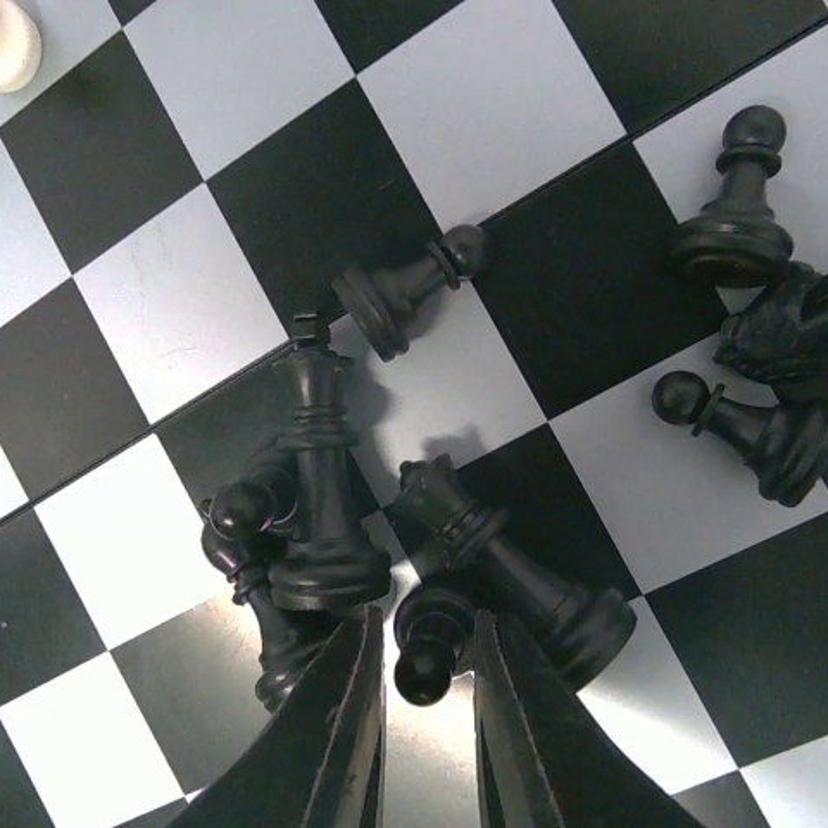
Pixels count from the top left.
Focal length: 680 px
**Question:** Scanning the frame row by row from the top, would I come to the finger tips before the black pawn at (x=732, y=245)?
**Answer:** no

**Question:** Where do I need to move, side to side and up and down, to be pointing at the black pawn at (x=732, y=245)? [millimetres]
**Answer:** right by 39, then up by 53

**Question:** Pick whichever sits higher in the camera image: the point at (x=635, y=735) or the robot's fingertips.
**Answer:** the robot's fingertips

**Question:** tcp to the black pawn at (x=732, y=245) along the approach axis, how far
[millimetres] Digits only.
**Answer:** 18

